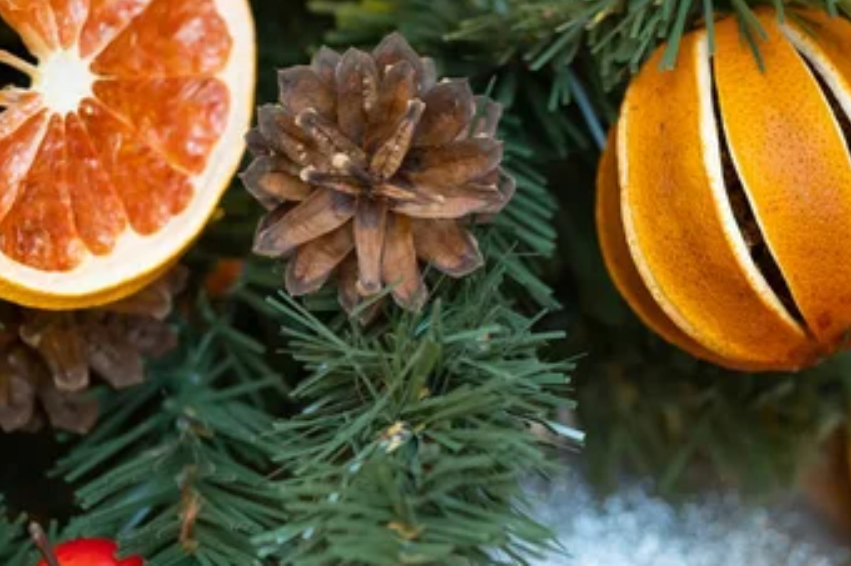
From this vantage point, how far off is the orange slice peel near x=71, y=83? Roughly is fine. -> ~37 cm.
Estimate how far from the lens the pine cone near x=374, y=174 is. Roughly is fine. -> ~35 cm.
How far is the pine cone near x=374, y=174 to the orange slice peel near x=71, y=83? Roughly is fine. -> ~6 cm.
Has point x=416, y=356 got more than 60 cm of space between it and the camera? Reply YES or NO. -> NO.
